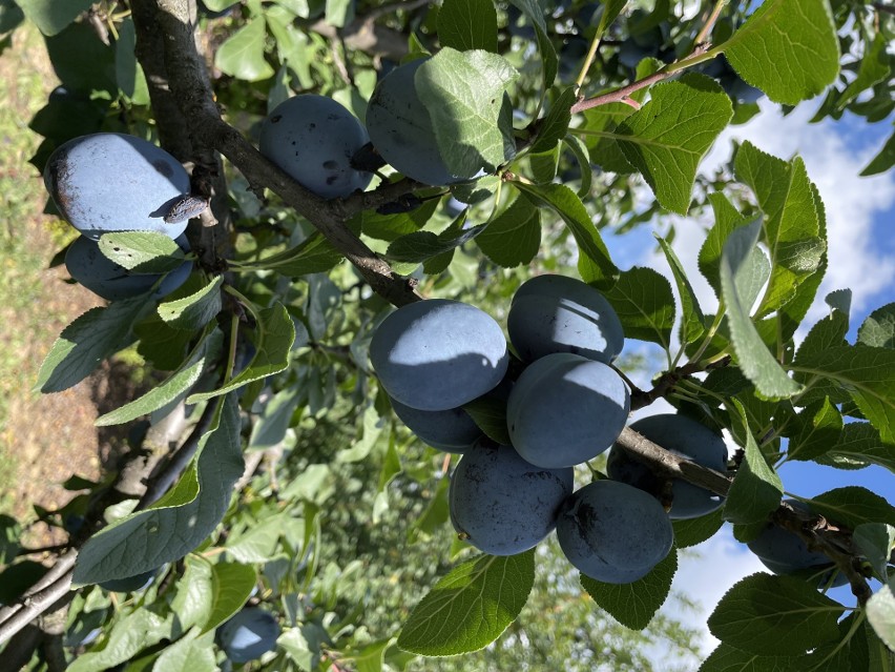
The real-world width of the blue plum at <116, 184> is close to 3 centimetres.
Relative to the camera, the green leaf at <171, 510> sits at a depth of 26 centimetres.
